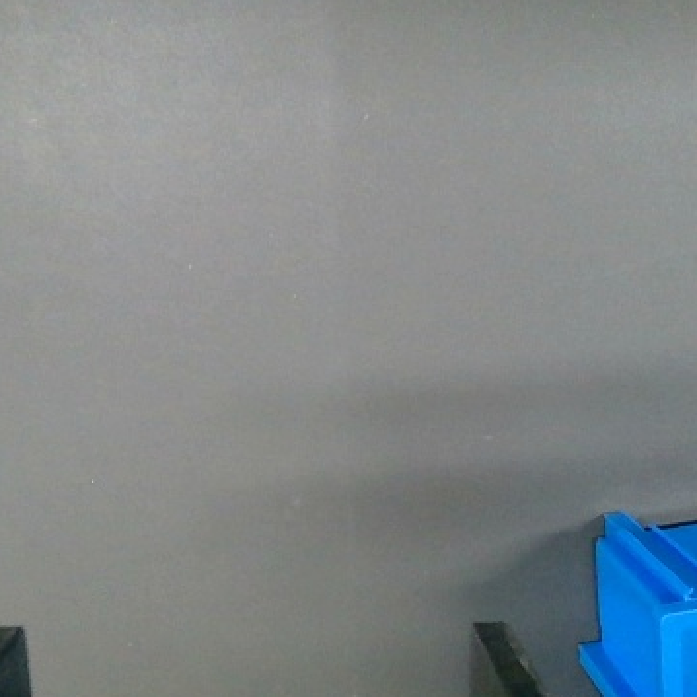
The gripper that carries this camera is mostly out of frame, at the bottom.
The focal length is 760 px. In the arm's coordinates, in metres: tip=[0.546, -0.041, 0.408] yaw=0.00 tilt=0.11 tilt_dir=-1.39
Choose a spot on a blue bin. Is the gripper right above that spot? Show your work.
Blue bin: at (694, 610)
Where the gripper would land: (275, 363)
Offset right in the picture ≈ 0.257 m
Offset up in the picture ≈ -0.136 m
Picture right, in the arm's axes = (cos(yaw), sin(yaw)) = (cos(0.00), sin(0.00)) = (1.000, 0.000)
Picture up, in the arm's axes = (-sin(yaw), cos(yaw)) = (0.000, 1.000)
Move = offset right × picture right + offset up × picture up = 0.257 × (1.000, 0.000) + (-0.136) × (0.000, 1.000) = (0.257, -0.136) m
Target = tip + move = (0.546, -0.041) + (0.257, -0.136) = (0.803, -0.177) m
Distance to move = √(0.257² + (-0.136)²) = 0.291 m
Lined up (within 0.02 m)? 0.291 ≥ 0.02, so no
